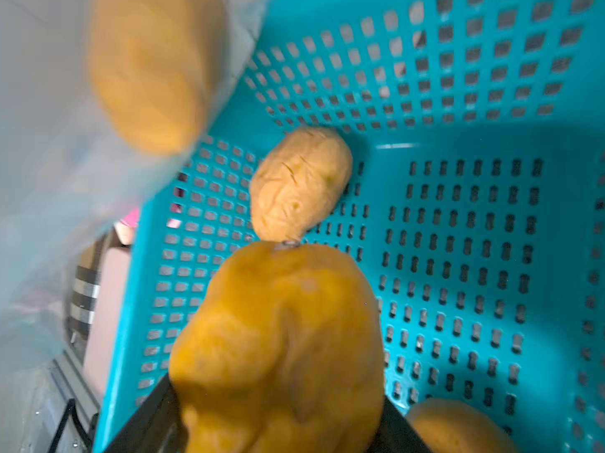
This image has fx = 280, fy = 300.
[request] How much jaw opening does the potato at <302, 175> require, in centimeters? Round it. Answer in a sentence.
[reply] The width across the potato at <302, 175> works out to 6 cm.
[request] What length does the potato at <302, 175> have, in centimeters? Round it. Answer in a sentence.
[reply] In real life, the potato at <302, 175> is about 8 cm long.
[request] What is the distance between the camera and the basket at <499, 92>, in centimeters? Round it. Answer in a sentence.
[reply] The camera depth at the basket at <499, 92> is 14 cm.
